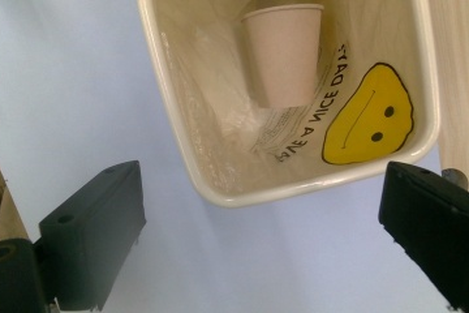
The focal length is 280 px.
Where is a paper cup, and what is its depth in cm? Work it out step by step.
Position in the image: (289, 78)
Edge pixels: (250, 56), (317, 56)
Apparent size = 317 - 250 = 67 px
Real size ~ 6.4 cm
Depth = focal length * real size / apparent size = 280 * 6.4 / 67 = 26.7 cm
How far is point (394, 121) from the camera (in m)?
0.199
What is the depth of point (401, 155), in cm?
17.1
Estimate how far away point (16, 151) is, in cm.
32.1
